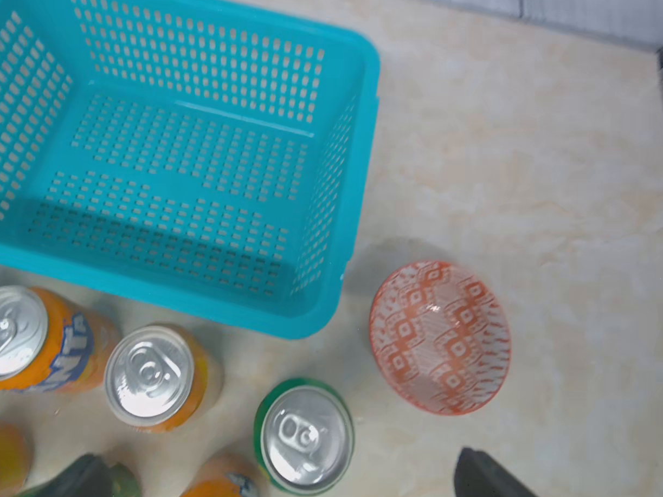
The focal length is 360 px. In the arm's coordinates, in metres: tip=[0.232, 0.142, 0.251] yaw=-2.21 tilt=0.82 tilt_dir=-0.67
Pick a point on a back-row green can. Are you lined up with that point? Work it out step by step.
Back-row green can: pixel (303, 437)
Spot straight below the gripper: (279, 422)
Offset right in the picture: about 0.015 m
Offset up in the picture: about -0.007 m
Picture right, in the arm's axes = (cos(yaw), sin(yaw)) = (cos(-2.21), sin(-2.21)) = (-0.597, -0.803)
Picture up, in the arm's axes = (-sin(yaw), cos(yaw)) = (0.803, -0.597)
Move = offset right * picture right + offset up * picture up = 0.015 * (-0.597, -0.803) + (-0.007) * (0.803, -0.597) = (-0.015, -0.008) m
New position = tip + move = (0.232, 0.142) + (-0.015, -0.008) = (0.217, 0.134) m
Length of the move = sqrt((-0.015)^2 + (-0.008)^2) = 0.017 m
Lined up (within 0.02 m)? 0.017 < 0.02, so yes
